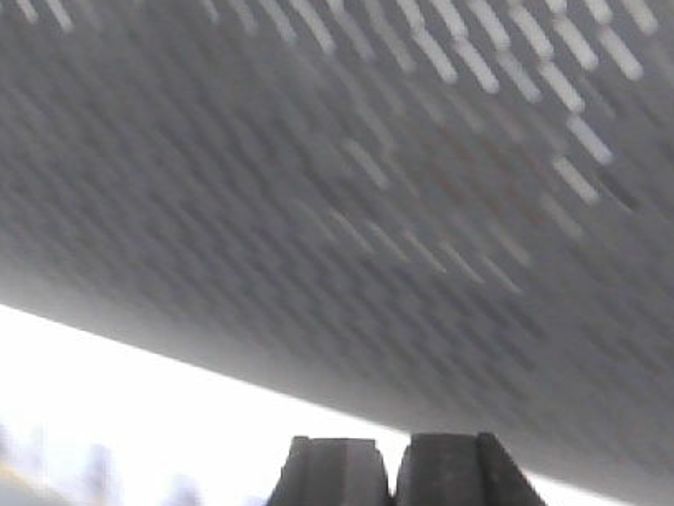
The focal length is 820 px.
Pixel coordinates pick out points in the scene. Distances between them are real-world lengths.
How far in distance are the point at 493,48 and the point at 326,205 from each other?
0.091 metres

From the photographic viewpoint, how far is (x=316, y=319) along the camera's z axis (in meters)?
0.360

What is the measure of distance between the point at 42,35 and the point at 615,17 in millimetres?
220

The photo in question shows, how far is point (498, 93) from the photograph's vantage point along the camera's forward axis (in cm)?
30.0

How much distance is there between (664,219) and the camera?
302 millimetres

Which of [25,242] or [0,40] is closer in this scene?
[0,40]

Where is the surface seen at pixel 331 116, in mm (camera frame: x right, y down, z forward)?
(-2, -53, 320)

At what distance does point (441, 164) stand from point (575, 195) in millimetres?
52

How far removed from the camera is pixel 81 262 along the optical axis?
379 mm

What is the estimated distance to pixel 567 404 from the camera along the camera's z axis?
1.134 feet

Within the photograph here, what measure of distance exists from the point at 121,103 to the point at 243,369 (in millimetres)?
128

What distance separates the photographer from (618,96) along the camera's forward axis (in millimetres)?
289

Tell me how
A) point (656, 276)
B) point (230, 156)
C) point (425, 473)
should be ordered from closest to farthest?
point (425, 473) < point (656, 276) < point (230, 156)

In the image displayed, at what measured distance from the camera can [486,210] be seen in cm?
31.9

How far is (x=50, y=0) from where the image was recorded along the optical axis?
0.333 meters

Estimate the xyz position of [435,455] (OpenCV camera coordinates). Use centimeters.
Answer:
(1.3, 2.6, 10.5)

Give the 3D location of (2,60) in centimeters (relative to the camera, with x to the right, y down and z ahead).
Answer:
(-13.5, -7.8, 34.8)

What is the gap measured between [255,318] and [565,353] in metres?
0.136

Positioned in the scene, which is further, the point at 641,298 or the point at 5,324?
the point at 5,324

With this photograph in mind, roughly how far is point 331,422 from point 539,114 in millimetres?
166

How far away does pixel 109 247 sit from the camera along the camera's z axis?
0.372 meters

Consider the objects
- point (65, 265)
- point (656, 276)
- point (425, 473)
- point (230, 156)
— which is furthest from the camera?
point (65, 265)
